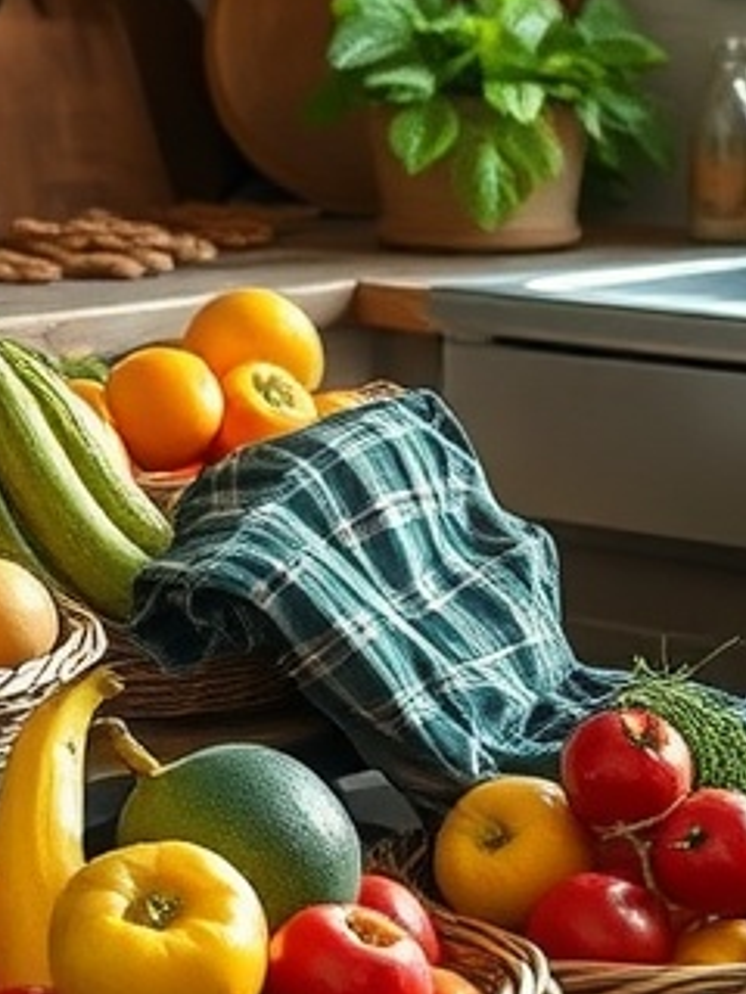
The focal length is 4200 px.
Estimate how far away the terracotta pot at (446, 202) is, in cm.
482.8
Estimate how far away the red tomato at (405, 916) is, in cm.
285.0
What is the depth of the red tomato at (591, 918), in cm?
299.4
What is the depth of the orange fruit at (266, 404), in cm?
337.9
